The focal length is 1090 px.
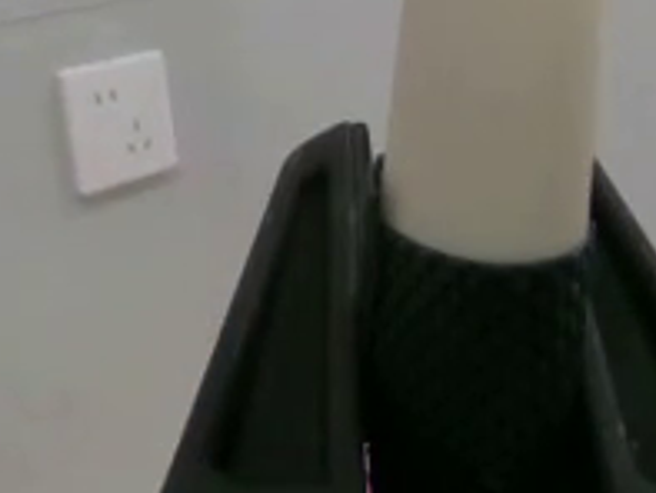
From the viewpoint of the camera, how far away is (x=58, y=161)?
25.51 inches

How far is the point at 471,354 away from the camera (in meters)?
0.080

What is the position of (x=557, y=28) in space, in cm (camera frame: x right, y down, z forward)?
(1.6, -1.5, 7.4)

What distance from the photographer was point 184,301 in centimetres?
74.0

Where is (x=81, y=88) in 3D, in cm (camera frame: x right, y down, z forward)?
(-14.5, -9.4, 64.6)

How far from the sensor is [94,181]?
0.668 metres

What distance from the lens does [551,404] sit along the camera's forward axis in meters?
0.081

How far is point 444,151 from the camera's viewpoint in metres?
0.078

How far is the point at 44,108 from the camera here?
0.634 metres

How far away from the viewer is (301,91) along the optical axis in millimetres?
764

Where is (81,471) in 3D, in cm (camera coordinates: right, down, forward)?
(-15.9, 14.5, 71.4)

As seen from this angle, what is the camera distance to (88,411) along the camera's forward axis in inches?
27.83
